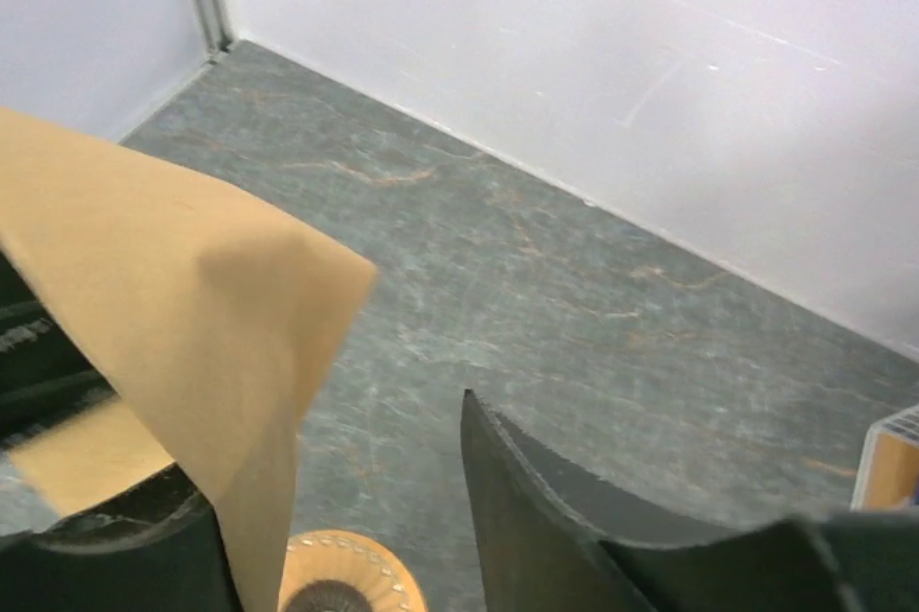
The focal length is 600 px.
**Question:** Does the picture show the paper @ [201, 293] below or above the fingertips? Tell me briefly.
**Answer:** In the picture, the paper @ [201, 293] is above the fingertips.

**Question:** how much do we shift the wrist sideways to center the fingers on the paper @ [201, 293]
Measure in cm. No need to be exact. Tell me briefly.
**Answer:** 3 cm left, roughly.

